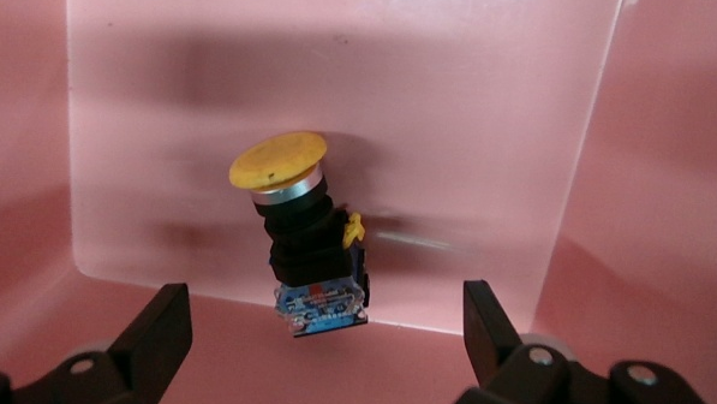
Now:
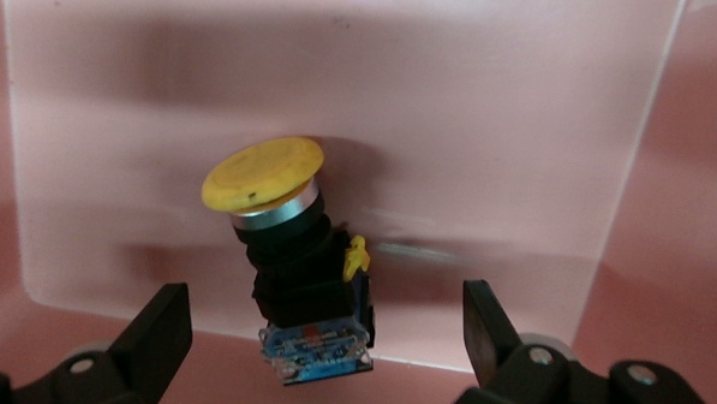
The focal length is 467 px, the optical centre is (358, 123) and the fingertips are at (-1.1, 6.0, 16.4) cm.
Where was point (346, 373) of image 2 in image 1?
[345, 326]
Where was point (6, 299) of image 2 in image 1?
[59, 272]
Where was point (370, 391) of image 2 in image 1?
[367, 344]
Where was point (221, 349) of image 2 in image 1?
[242, 313]
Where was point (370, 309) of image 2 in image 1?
[365, 276]
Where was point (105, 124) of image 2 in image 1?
[146, 122]
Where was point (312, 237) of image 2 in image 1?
[317, 211]
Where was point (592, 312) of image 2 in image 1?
[550, 281]
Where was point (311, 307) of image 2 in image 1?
[317, 268]
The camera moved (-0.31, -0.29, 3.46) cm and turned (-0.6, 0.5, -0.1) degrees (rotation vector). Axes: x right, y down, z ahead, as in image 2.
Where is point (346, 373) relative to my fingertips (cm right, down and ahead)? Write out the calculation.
In image 1: (345, 326)
Lens distortion: small
Without the rotation = (345, 326) rotated by (0.6, -0.5, 0.1) degrees = (341, 320)
Shift in y = 320 − 373 = -53 px
Pixels from centre = 320 − 123 = 197 px
Depth = (focal length × move down − pixels from centre × move ahead) / shift = (467 × (-0.29) − 197 × 3.46) / (-53) = (-135.43 − 681.62) / (-53) = -817.05 / (-53) = 15.4 cm
Right of the camera = (x − centre x) × depth / focal length = (346 − 358) × 15.4 / 467 = -0.4 cm
Down from the camera = (y − centre y) × depth / focal length = (373 − 123) × 15.4 / 467 = 8.2 cm
From the fingertips = (right, down, depth) − fingertips = (-0.4, 8.2, 15.4) − (-1.1, 6.0, 16.4) = (0.7, 2.2, -1.0) cm
Between the fingers? no
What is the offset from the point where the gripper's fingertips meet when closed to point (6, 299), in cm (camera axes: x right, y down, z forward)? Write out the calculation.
In image 1: (59, 272)
Lens distortion: small
Without the rotation = (59, 272) rotated by (0.6, -0.5, 0.1) degrees = (54, 267)
Shift in x = 54 − 6 = 48 px
Pixels from centre = 54 − 358 = -304 px
Depth = (focal length × move right − pixels from centre × move ahead) / shift = (467 × (-0.31) − (-304) × 3.46) / 48 = (-144.77 − (-1051.84)) / 48 = 907.07 / 48 = 18.9 cm
Right of the camera ≈ -14.4 cm
Down from the camera ≈ 7.2 cm
From the fingertips = (right, down, depth) − fingertips = (-14.4, 7.2, 18.9) − (-1.1, 6.0, 16.4) = (-13.3, 1.2, 2.5) cm
Between the fingers? no
